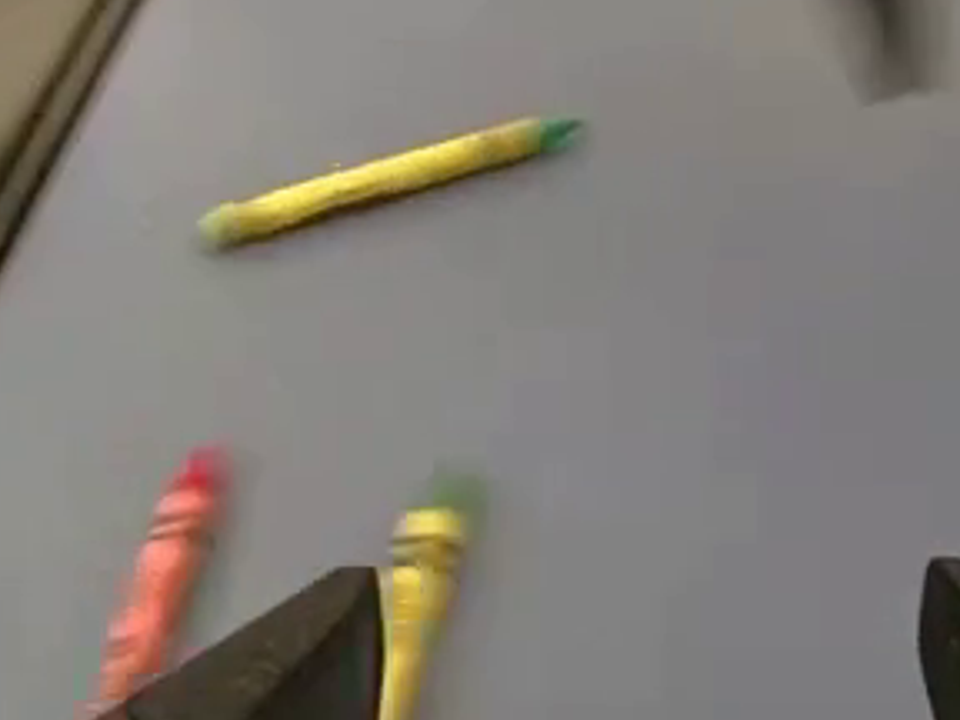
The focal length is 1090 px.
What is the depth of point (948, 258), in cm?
21.8
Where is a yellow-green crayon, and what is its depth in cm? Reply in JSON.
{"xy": [431, 535], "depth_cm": 19.0}
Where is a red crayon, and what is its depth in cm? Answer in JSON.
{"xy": [178, 535], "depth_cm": 20.3}
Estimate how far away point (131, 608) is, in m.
0.192
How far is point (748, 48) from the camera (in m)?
0.275
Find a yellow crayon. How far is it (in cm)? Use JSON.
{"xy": [255, 218], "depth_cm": 25.8}
